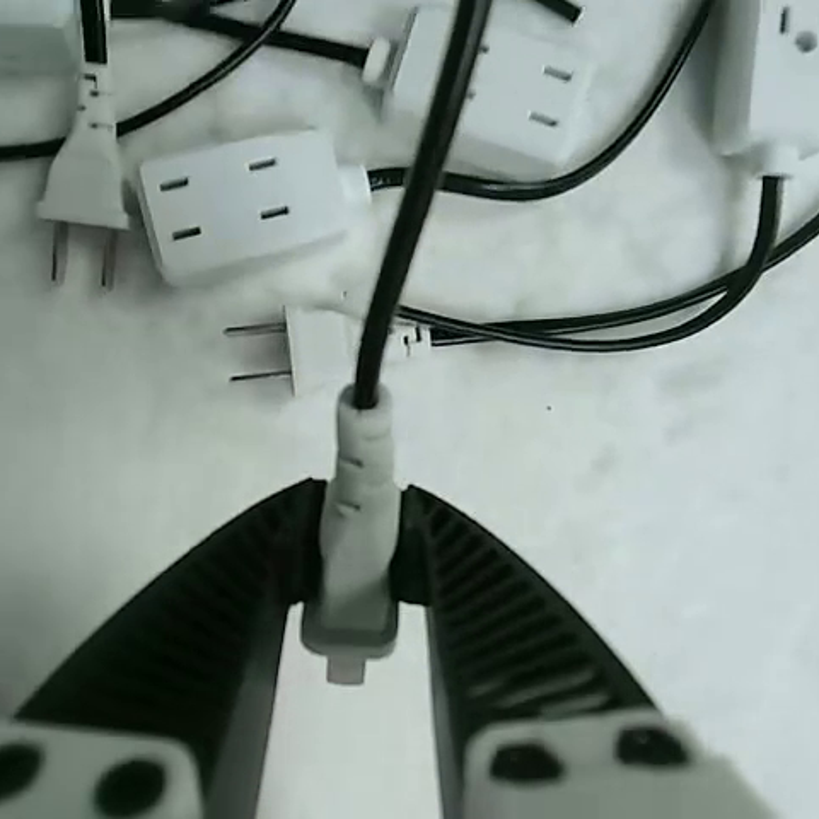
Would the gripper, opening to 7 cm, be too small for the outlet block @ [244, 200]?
No.
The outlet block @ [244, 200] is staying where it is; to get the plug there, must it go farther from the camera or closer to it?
Farther.
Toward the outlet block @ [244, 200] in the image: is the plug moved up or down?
Up.
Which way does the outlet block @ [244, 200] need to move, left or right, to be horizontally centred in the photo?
Right.
